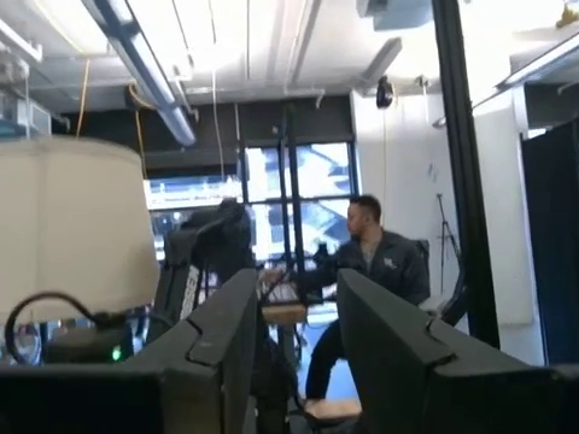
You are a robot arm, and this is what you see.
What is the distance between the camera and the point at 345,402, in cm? 78.5
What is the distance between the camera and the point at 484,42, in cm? 365.2
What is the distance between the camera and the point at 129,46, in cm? 224.0
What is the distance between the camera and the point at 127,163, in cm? 51.1
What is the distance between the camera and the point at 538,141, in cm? 265.5
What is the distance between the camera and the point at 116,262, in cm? 46.4
